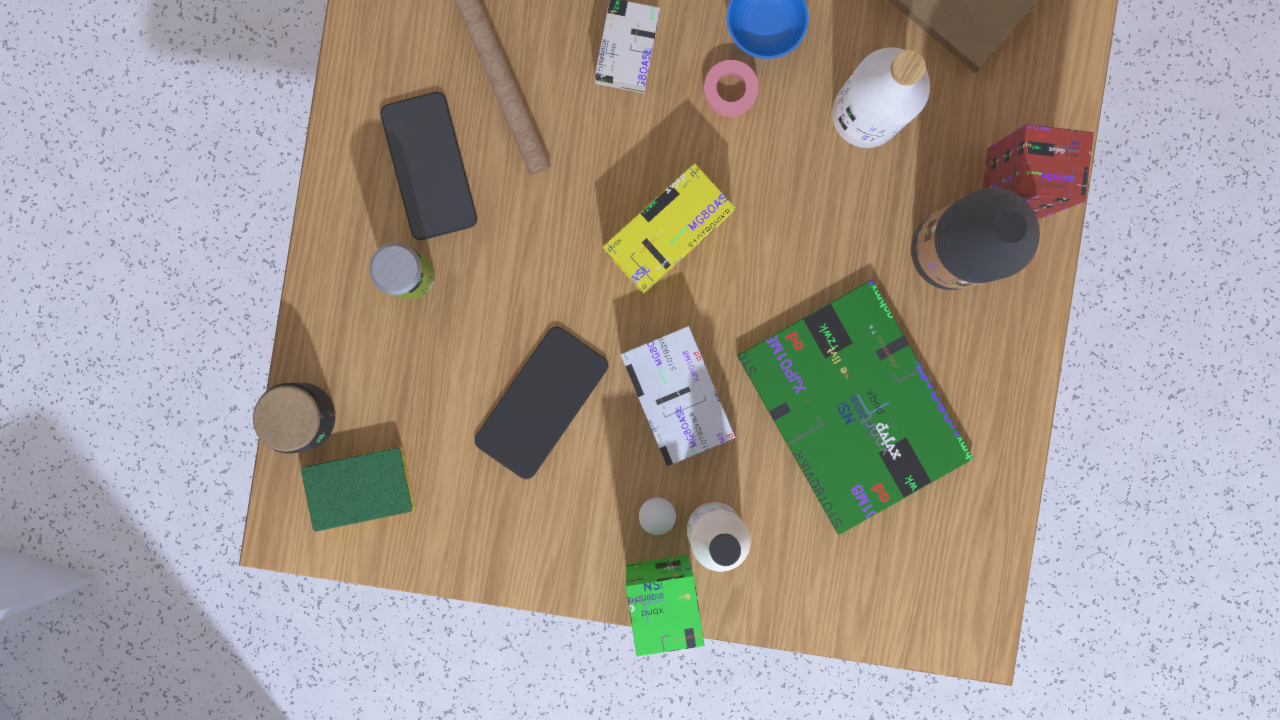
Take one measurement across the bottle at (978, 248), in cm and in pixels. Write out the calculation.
Physical size ≈ 8.2 cm
Edge pixels: (956, 202), (994, 279)
Size in pixels = √((994 − 956)² + (279 − 202)²) = 86 px
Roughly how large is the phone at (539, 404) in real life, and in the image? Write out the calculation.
Physical size ≈ 15.6 cm
Edge pixels: (500, 462), (582, 343)
Size in pixels = √((582 − 500)² + (462 − 343)²) = 145 px
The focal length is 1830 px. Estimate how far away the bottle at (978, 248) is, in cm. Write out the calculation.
Depth = focal length × physical size / size in pixels = 1830 × 8.2 / 86 = 174.5 cm
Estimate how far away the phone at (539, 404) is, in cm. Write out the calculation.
Depth = focal length × physical size / size in pixels = 1830 × 15.6 / 145 = 196.9 cm
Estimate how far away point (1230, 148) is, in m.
2.939
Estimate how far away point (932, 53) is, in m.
1.986
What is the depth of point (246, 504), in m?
2.927
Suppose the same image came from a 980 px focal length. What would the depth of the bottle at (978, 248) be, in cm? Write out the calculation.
Depth = focal length × physical size / size in pixels = 980 × 8.2 / 86 = 93.4 cm
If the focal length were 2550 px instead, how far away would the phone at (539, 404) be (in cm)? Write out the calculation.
Depth = focal length × physical size / size in pixels = 2550 × 15.6 / 145 = 274.3 cm
